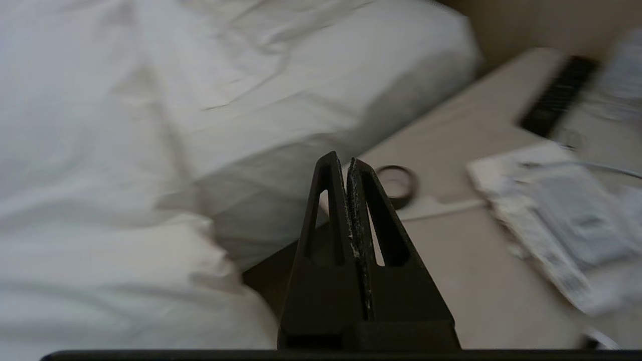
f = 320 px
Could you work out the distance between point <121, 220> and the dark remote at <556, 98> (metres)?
0.565 metres

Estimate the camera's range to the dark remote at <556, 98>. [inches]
18.2 inches

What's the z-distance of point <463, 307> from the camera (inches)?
12.9 inches

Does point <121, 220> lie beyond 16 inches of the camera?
no

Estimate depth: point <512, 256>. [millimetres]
348 millimetres

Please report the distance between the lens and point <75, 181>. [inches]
11.5 inches

